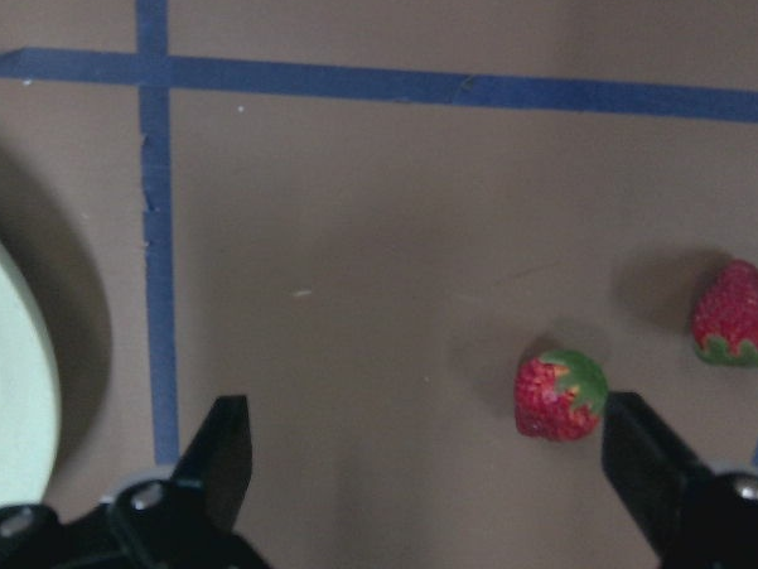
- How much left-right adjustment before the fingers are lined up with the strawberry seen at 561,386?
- Right 4.9cm
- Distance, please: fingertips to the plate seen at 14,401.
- ~15.1cm
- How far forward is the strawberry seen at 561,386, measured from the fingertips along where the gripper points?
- ~4.1cm
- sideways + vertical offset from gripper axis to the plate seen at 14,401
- Left 14.3cm / down 2.0cm
